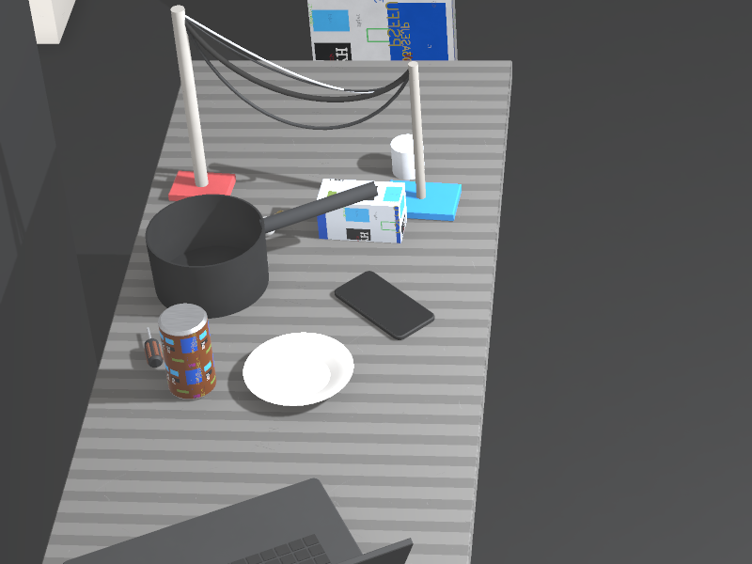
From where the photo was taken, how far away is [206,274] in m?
3.087

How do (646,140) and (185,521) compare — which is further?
(646,140)

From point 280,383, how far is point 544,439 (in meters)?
1.160

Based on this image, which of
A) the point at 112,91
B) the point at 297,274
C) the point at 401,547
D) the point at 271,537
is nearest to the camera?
the point at 401,547

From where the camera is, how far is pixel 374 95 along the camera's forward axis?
10.499 ft

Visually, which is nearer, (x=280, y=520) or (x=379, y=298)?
(x=280, y=520)

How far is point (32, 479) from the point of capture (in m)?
3.689

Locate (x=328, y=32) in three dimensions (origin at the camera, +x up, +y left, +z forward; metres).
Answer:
(0.541, 0.103, 4.808)

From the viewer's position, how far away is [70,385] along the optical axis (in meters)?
3.930

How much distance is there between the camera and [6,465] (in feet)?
11.585

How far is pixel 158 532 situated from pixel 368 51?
2205 mm

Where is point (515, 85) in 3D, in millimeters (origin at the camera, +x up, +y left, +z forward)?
(442, -314, 4981)

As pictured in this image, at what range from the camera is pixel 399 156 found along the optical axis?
3.342 m

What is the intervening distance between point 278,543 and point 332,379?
1.042ft

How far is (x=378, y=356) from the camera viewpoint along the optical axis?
10.016 feet

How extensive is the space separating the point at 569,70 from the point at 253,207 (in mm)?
1971

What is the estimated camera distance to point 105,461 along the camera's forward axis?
2924mm
